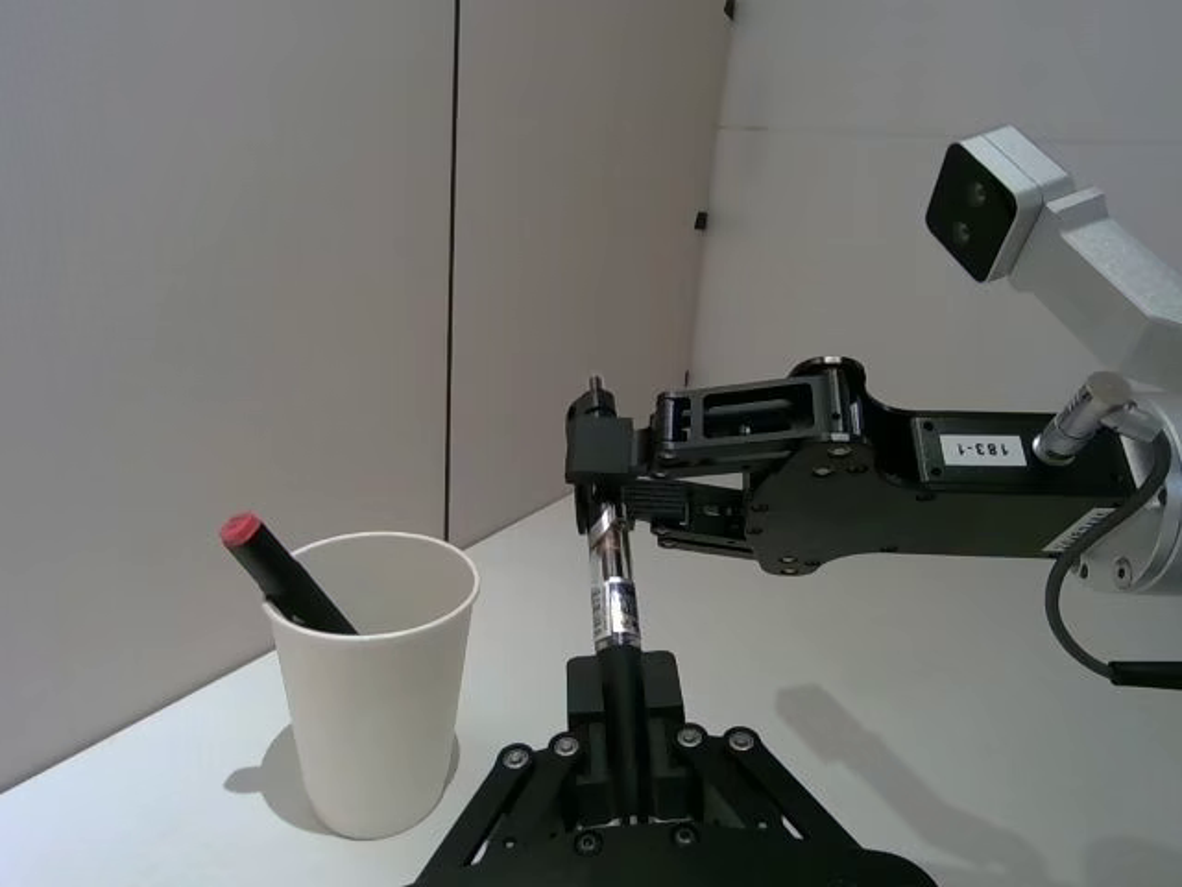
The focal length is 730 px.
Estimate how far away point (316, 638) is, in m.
0.265
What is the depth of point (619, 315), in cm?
68.6
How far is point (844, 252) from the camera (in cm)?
72.3
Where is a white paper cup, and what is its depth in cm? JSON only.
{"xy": [375, 692], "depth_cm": 28.0}
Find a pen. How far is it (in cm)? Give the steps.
Pixel: (292, 592)
Opposite edges: (266, 599), (302, 567)
Apparent span = √((302 − 266)² + (599 − 567)²) = 48 px
True span ≈ 1.8 cm
Distance from the camera = focal length × true span ÷ apparent span = 730 × 1.8 ÷ 48 = 27.4 cm
